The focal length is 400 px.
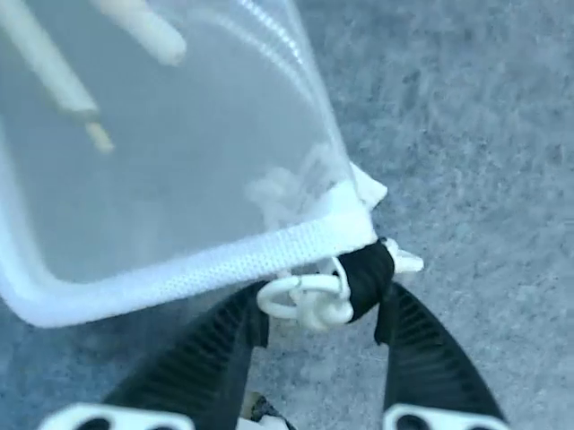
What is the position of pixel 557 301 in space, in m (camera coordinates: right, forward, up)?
(0.124, 0.194, -0.041)

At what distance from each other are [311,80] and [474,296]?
0.125m

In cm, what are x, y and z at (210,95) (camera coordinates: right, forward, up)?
(-3.5, 16.3, 4.8)

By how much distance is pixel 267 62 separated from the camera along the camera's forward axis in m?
0.161

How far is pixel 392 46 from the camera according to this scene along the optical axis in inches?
6.71

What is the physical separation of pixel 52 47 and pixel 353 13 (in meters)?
0.119

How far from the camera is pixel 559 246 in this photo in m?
0.190

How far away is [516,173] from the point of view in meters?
0.183

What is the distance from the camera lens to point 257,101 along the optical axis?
0.163 meters

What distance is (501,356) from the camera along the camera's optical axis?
0.650 feet

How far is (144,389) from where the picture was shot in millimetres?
81

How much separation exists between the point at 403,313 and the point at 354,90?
0.102m

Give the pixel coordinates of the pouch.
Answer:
(207,267)

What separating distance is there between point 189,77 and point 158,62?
0.013 metres

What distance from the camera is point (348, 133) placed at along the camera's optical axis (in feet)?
0.573
